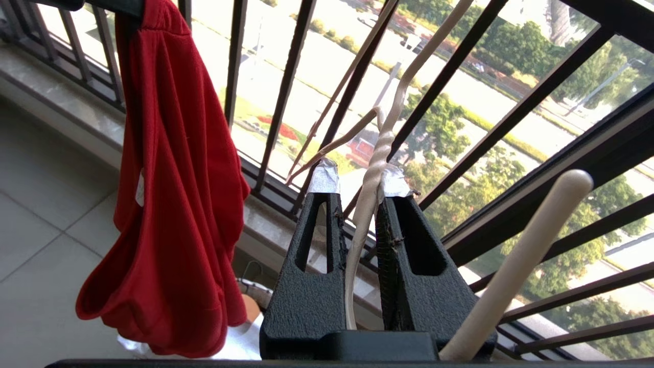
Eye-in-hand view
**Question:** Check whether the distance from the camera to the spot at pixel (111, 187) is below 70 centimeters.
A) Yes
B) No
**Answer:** B)

